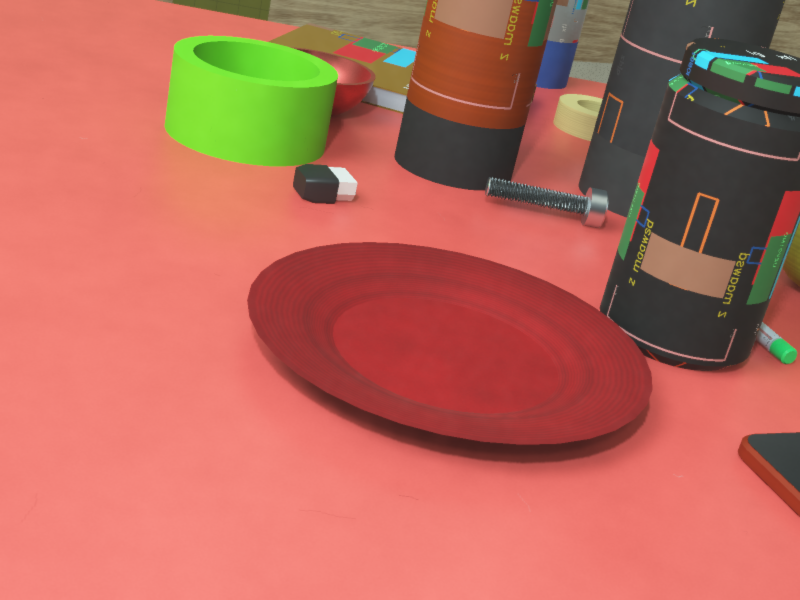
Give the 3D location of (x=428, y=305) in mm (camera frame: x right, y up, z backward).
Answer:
(13, -3, -545)

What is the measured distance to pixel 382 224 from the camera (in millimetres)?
636

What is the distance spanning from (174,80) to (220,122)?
4.3 cm

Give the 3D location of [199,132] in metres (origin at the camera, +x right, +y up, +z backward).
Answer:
(-0.115, 0.096, -0.675)

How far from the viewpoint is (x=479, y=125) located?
0.698 m

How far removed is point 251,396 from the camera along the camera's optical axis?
0.449 metres

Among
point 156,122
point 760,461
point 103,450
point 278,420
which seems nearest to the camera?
point 103,450

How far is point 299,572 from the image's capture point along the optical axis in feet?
1.186

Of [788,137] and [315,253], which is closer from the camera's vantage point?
[788,137]

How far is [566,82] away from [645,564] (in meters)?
0.665

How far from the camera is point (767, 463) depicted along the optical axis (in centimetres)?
46.7

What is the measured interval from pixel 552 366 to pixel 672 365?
6.9 cm

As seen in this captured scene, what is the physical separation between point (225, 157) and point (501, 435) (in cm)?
30.9

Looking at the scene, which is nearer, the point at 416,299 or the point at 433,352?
the point at 433,352

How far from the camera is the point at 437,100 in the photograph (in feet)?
2.290

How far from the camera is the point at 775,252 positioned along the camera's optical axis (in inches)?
20.68

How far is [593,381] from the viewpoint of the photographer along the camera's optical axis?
495 mm
